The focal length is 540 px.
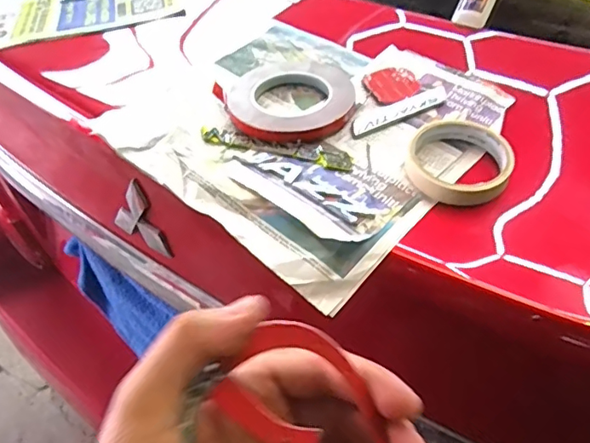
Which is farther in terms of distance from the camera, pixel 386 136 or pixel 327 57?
pixel 327 57

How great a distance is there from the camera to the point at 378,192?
1.527 ft

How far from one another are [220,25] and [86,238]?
47.2cm

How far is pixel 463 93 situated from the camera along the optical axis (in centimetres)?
54.8

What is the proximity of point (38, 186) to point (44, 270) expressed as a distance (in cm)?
18.3

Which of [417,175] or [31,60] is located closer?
[417,175]

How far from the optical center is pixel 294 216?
44.5 centimetres

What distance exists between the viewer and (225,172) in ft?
1.603

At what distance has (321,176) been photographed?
0.479 metres

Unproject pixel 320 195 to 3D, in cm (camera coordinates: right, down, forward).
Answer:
(2.2, -2.2, 46.3)

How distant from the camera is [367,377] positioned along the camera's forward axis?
233 mm

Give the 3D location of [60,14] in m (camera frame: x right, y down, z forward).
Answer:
(-0.319, -0.283, 0.741)

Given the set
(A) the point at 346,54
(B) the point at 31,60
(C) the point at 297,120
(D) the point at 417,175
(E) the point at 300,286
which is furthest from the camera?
(B) the point at 31,60

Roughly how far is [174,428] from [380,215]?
0.278m

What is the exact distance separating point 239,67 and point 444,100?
23.2 cm

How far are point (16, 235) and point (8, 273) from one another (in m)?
0.080

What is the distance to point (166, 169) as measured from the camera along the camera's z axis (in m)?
0.491

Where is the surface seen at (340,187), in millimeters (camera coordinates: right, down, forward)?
(40, -29, 471)

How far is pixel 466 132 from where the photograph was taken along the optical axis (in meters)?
0.502

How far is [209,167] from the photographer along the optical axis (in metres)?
0.494

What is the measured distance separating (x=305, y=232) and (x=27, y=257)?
2.541ft

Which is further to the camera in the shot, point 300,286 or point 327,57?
point 327,57

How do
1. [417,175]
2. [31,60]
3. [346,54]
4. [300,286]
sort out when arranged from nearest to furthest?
[300,286]
[417,175]
[346,54]
[31,60]
